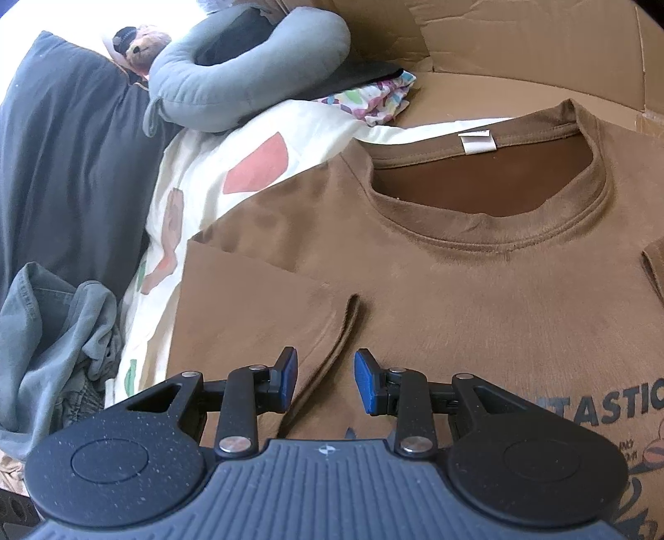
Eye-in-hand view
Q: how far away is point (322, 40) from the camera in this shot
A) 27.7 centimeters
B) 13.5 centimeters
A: A
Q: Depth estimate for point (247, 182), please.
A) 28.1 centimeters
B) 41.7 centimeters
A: A
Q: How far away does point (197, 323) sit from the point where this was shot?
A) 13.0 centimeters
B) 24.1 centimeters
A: B
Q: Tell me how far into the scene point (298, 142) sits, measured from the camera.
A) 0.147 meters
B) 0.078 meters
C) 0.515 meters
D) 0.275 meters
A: D
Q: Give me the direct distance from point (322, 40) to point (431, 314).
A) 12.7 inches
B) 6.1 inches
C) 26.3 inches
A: A
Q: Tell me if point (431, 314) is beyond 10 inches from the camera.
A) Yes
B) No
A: B
